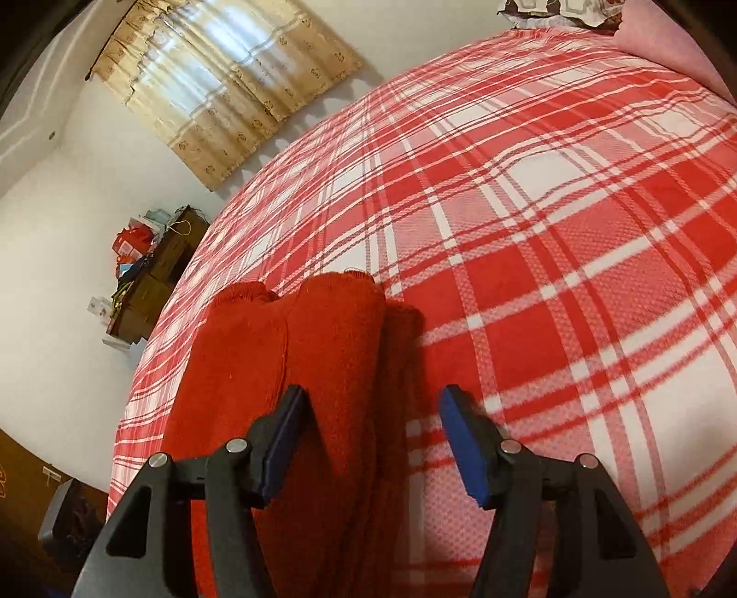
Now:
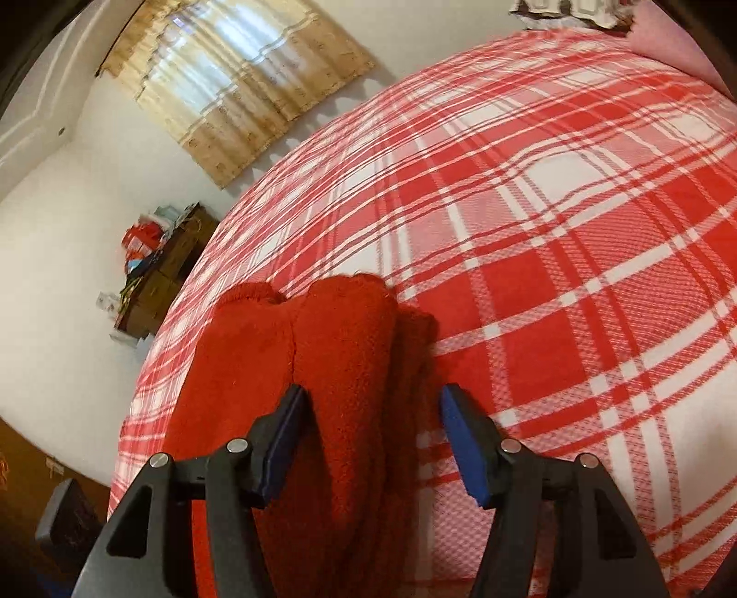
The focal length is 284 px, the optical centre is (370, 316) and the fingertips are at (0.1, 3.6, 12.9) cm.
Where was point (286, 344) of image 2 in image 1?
[280, 342]
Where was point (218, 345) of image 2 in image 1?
[213, 344]
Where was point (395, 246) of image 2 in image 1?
[382, 245]
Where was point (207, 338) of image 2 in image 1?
[201, 338]
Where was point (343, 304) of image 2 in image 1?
[334, 301]
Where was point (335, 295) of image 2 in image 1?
[326, 293]
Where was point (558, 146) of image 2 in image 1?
[540, 145]
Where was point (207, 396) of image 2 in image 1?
[204, 394]
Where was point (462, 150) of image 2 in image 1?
[448, 150]
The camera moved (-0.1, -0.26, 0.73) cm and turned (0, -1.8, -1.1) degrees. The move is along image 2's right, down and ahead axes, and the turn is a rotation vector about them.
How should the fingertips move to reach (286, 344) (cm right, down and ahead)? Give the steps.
Match in image 1: (280, 342)
Lens distortion: small
Without the rotation = (280, 342) rotated by (0, 1.8, 1.1) degrees = (289, 340)
Shift in y = 340 - 344 = -4 px, too small to triangulate
Estimated depth: about 14.1 cm
Right of the camera = (x - centre x) * depth / focal length = (286 - 370) * 14.1 / 284 = -4.2 cm
Down from the camera = (y - centre y) * depth / focal length = (344 - 316) * 14.1 / 284 = 1.4 cm
Offset = (right, down, depth) - fingertips = (-4.2, 1.4, 14.1) - (0.1, 3.6, 12.9) = (-4.3, -2.2, 1.2) cm
Is that point where the fingertips would close? no
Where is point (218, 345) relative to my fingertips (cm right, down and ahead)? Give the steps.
Match in image 1: (213, 344)
Lens distortion: too large to triangulate
Estimated depth: about 17.2 cm
Right of the camera: about -10.4 cm
Down from the camera: about 2.0 cm
Offset = (right, down, depth) - fingertips = (-10.4, 2.0, 17.2) - (0.1, 3.6, 12.9) = (-10.5, -1.6, 4.3) cm
Is that point where the fingertips would close? no
